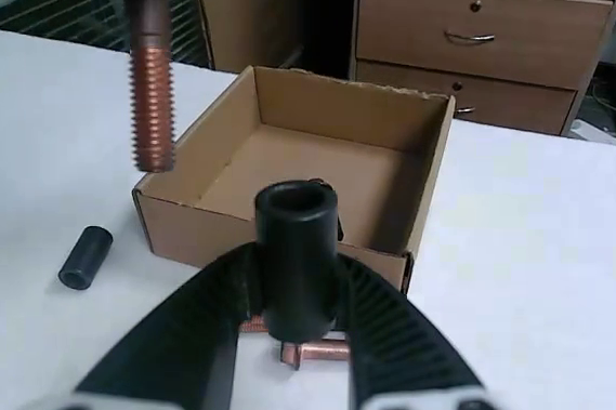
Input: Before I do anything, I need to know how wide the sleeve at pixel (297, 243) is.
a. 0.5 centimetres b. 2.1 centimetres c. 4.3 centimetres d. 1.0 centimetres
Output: b.
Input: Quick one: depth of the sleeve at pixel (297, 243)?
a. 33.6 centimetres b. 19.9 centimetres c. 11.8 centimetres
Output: c.
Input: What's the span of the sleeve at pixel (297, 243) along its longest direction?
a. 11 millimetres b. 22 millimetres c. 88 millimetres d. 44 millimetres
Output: d.
